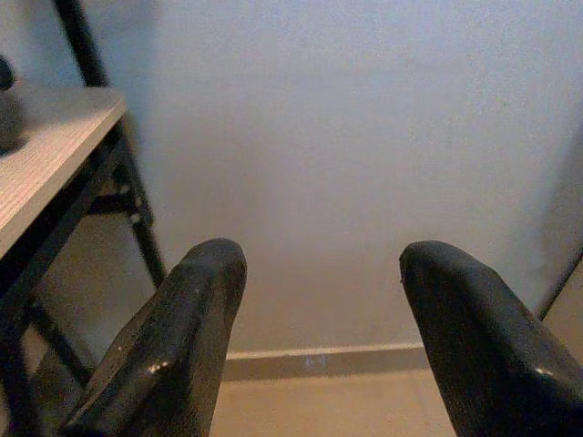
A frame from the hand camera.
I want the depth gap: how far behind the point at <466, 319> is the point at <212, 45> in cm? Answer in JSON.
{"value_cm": 35.4}

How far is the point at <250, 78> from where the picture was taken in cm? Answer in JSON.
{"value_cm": 44.8}

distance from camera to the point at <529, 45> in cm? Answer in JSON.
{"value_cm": 44.7}

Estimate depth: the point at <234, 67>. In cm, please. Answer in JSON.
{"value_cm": 44.0}

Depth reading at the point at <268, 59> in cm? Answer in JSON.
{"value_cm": 43.6}

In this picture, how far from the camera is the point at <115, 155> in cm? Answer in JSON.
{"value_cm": 40.8}

